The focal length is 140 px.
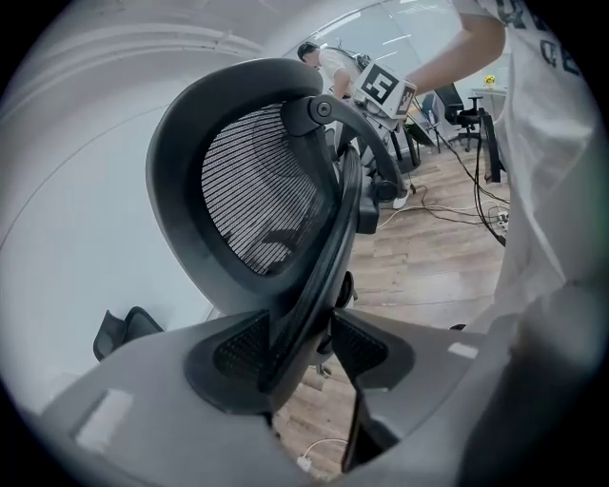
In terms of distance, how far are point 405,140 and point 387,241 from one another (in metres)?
1.717

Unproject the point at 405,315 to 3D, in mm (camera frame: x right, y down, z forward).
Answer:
(623, 453, 701)

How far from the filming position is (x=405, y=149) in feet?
5.613

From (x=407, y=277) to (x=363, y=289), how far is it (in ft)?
1.063

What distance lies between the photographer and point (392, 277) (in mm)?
910

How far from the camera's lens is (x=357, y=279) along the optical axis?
3.558 ft

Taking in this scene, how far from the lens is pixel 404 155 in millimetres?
1696

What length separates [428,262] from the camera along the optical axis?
2.609 ft

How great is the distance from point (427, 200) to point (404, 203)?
22.8cm

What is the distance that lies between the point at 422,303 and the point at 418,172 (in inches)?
62.76

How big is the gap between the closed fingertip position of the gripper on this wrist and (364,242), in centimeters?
130.2

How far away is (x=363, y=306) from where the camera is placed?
3.001ft

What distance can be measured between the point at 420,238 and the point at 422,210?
0.337 m

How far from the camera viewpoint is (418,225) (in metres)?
1.018

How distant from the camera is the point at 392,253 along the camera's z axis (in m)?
1.027

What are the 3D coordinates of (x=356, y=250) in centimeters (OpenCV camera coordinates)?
(49.5, 9.2, 127.7)

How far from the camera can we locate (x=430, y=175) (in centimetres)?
124.6

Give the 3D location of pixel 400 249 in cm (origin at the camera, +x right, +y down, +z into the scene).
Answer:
(76.6, 7.1, 100.3)

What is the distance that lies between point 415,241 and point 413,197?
58.4 cm
